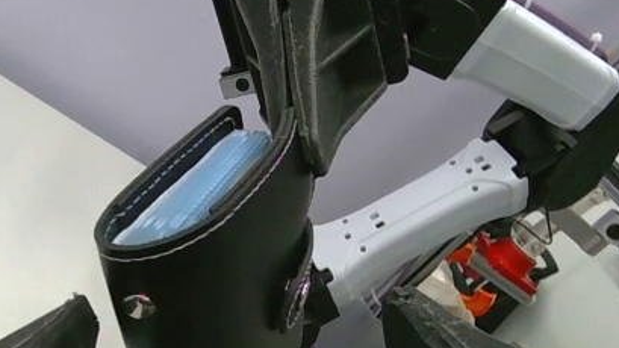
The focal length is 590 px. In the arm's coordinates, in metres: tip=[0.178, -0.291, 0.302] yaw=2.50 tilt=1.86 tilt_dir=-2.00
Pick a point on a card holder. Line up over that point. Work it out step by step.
Card holder: pixel (208, 298)
Going straight down, the gripper lands at: (238, 301)
Error right in the image: about -0.010 m
Error up in the image: about -0.010 m
Image right, in the arm's axes = (cos(yaw), sin(yaw)) = (cos(2.50), sin(2.50)) = (-0.801, 0.598)
Image up, in the arm's axes = (-sin(yaw), cos(yaw)) = (-0.598, -0.801)
Move = error right * image right + error up * image up = -0.010 * (-0.801, 0.598) + (-0.010) * (-0.598, -0.801) = (0.014, 0.002) m
New position = tip + move = (0.178, -0.291) + (0.014, 0.002) = (0.192, -0.289) m
Distance to move = sqrt(0.014^2 + 0.002^2) = 0.014 m
Lined up to begin with (within 0.02 m)? 0.014 < 0.02, so yes
